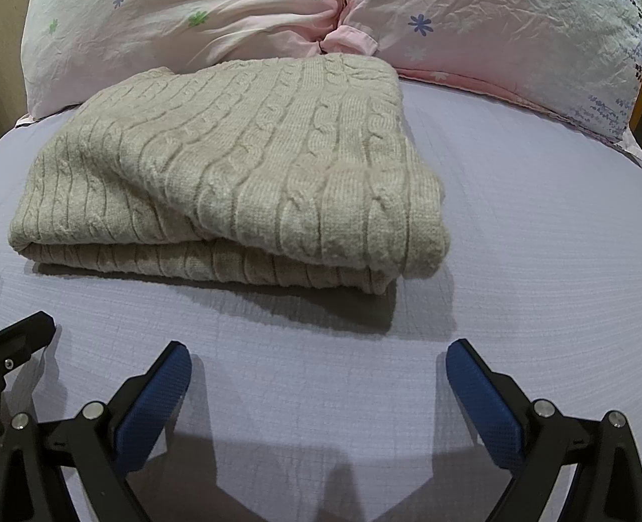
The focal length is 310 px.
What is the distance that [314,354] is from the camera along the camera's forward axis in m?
0.114

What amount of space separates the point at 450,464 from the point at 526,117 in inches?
14.24

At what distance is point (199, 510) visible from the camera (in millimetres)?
75

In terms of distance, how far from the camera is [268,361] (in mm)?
111

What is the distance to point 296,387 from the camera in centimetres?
10.6

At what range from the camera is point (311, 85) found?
0.529 feet

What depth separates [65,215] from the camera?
11.4 cm

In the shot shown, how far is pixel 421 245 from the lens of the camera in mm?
95

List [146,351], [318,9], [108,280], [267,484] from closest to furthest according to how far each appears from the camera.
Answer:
[267,484] < [146,351] < [108,280] < [318,9]

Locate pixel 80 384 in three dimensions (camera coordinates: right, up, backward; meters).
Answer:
(-0.107, -0.054, -0.097)

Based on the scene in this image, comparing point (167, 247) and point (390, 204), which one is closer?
point (390, 204)

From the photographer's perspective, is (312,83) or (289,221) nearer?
(289,221)

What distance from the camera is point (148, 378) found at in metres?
0.077

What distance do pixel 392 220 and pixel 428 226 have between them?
12 mm

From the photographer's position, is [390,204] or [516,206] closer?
[390,204]

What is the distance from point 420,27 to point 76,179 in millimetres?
331

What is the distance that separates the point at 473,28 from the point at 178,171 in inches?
12.76

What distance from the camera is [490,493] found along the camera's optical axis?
77 mm

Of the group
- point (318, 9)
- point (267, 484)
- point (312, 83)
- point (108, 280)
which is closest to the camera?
point (267, 484)

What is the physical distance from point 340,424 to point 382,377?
24 millimetres

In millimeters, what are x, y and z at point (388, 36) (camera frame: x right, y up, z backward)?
(73, 243, -264)

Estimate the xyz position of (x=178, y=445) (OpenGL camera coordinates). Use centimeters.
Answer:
(-5.2, -6.7, -8.9)

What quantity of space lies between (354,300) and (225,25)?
1.046 ft
